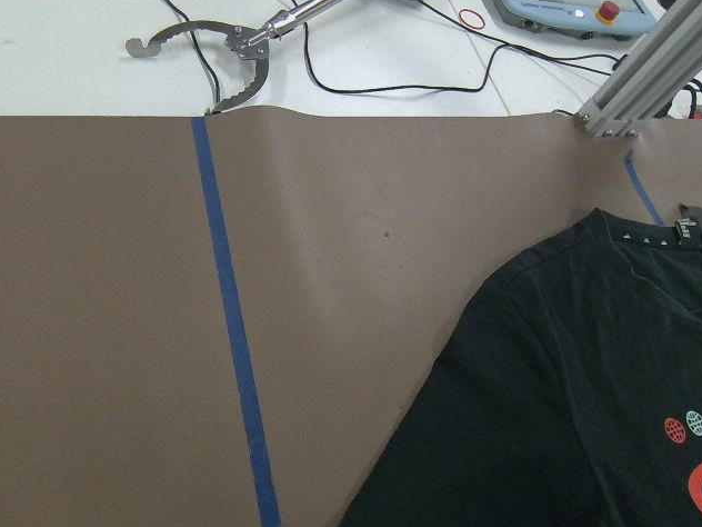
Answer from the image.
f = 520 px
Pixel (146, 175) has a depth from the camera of 34.8 cm.
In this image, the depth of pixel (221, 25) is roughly 56.4 cm.
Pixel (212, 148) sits 37.4 cm from the camera.
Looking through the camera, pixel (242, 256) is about 33.8 cm away.
